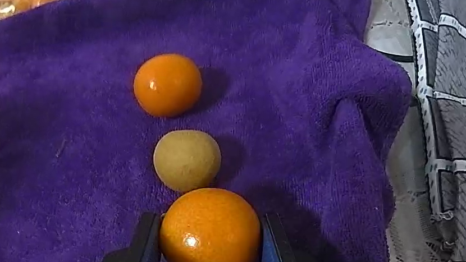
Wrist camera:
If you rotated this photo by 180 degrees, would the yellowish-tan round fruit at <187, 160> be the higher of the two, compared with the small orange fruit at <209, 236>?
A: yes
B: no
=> B
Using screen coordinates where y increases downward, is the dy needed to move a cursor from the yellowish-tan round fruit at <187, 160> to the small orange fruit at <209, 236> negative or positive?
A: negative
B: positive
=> B
